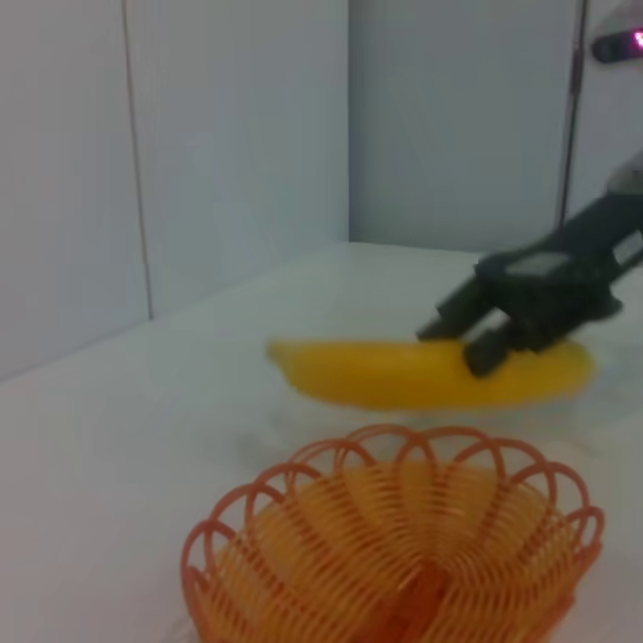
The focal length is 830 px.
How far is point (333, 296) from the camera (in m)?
0.77
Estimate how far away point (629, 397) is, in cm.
52.5
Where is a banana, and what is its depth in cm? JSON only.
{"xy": [371, 375], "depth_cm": 40.8}
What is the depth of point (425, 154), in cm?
95.9
